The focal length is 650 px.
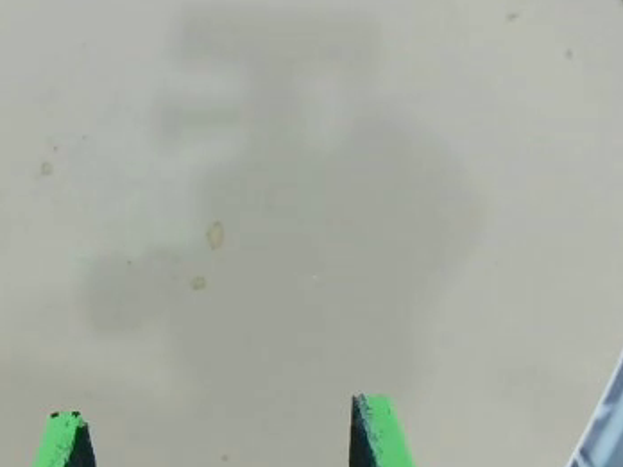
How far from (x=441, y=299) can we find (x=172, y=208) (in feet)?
0.434

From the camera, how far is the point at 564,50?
0.950 feet

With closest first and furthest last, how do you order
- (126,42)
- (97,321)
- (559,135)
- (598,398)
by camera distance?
1. (126,42)
2. (97,321)
3. (559,135)
4. (598,398)

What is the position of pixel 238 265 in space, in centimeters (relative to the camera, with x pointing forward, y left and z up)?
(28.4, 3.2, -1.4)

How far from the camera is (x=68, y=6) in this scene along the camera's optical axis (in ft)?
0.808

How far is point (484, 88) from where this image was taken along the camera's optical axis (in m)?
0.286

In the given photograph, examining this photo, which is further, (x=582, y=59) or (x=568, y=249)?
(x=568, y=249)

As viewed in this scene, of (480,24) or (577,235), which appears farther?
(577,235)

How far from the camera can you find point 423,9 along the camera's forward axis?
0.274 metres

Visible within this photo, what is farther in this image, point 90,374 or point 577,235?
point 577,235

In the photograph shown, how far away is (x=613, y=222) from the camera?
1.032ft

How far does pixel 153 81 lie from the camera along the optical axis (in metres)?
0.260

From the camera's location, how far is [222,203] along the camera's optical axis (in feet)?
0.907

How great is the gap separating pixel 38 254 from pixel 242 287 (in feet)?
0.302

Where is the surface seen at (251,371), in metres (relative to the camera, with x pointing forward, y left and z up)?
(0.296, 0.027, -0.064)

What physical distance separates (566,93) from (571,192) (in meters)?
0.048

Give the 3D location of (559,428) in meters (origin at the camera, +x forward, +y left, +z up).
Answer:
(0.339, -0.144, -0.106)

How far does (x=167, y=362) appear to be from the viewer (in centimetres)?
28.7

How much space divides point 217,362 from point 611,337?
0.213 meters

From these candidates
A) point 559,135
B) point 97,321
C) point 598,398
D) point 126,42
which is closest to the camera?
point 126,42

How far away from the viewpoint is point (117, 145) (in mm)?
263

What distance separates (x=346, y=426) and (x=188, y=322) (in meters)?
0.096

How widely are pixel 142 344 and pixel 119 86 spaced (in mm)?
115
